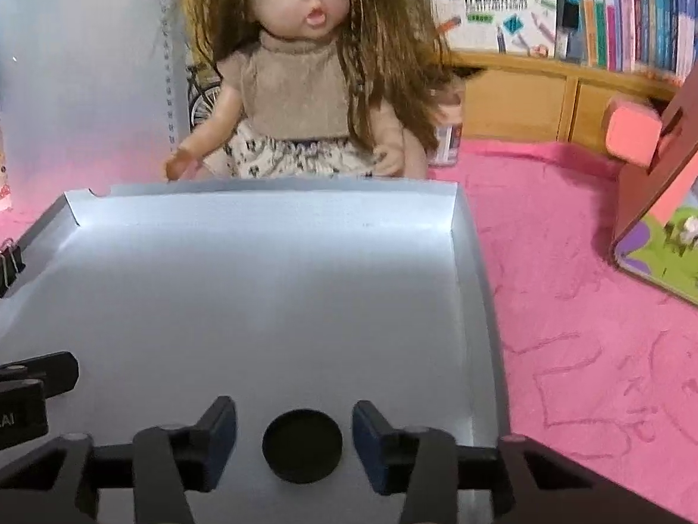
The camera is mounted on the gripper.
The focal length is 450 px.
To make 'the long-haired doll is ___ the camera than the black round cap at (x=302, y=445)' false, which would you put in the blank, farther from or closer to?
closer to
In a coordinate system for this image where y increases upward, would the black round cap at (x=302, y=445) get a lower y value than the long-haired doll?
yes
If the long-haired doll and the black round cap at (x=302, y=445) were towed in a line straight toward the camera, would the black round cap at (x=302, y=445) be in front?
yes
